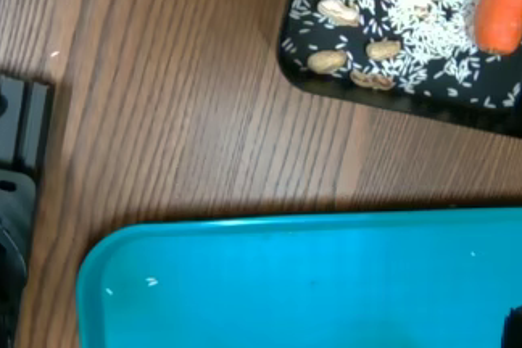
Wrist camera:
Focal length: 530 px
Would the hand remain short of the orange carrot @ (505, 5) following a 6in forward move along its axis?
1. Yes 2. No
1
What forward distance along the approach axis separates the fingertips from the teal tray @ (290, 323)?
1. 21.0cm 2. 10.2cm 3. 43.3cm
1
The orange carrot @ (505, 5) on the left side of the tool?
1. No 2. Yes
1
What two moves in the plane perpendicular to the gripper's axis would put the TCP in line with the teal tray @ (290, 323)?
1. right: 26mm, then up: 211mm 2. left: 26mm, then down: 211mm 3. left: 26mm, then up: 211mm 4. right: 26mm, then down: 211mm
4
